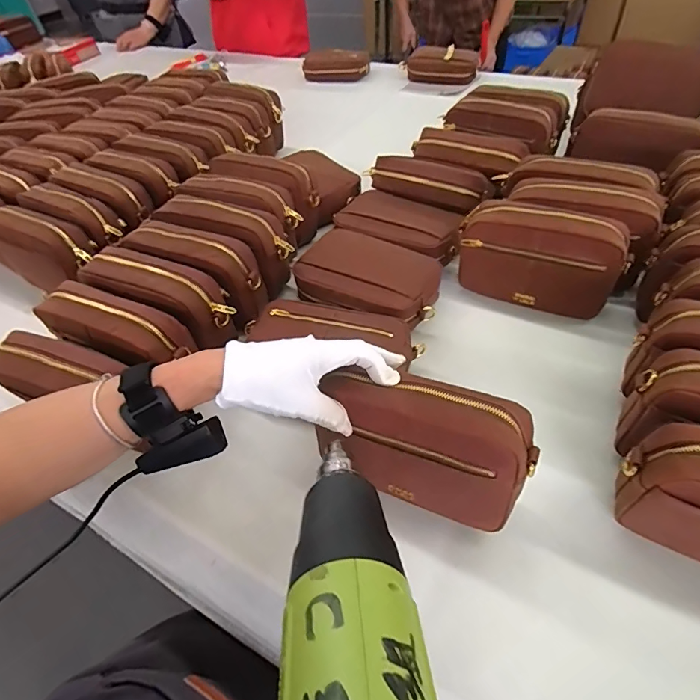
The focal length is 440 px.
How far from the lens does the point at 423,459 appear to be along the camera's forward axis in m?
0.37

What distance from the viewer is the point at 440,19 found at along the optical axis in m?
1.68

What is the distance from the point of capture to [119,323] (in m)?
0.46

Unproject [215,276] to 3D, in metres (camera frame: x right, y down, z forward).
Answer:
(-0.167, -0.091, 0.538)

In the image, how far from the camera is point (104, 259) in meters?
0.55

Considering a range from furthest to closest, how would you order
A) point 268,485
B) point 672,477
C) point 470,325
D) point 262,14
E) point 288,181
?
point 262,14 → point 288,181 → point 470,325 → point 268,485 → point 672,477

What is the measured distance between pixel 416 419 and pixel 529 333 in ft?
0.94

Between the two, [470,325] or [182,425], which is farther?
[470,325]

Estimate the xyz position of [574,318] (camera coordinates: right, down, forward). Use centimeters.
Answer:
(29.3, -4.1, 56.8)

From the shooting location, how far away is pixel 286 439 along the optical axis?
49.6 centimetres

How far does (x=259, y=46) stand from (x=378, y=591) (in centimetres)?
184.0

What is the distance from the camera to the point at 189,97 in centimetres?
92.8

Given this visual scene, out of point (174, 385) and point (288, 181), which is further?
point (288, 181)

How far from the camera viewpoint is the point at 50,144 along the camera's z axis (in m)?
0.82

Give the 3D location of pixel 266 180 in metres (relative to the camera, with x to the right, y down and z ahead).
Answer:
(-0.130, -0.263, 0.677)

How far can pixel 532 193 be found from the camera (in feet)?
1.93

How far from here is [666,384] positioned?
37.1cm

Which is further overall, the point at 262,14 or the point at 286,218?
the point at 262,14

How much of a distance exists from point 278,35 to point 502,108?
113.4 cm

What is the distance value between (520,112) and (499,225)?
12.80 inches

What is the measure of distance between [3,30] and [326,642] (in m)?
2.38

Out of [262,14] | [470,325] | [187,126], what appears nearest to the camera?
[470,325]

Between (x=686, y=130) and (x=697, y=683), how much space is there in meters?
0.67
